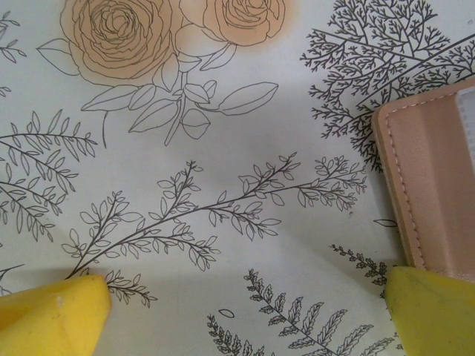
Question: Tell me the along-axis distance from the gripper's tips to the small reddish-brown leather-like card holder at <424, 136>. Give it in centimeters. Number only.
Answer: 1.7

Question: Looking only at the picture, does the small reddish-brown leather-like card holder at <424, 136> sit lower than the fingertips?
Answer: no

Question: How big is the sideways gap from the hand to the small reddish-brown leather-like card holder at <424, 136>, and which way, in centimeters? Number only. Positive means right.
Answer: 5.6

